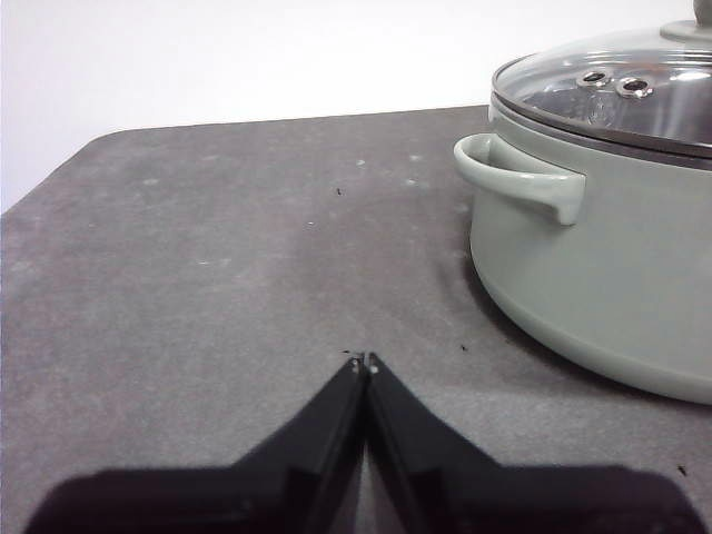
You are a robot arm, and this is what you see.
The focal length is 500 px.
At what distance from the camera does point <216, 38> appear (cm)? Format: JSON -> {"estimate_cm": 70.0}
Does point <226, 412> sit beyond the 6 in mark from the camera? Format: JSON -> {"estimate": true}
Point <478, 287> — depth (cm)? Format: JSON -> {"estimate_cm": 36.5}
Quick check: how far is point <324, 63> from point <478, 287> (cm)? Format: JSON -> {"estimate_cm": 49.8}
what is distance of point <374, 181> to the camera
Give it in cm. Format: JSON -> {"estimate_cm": 53.6}
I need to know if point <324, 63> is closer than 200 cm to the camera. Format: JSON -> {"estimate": true}
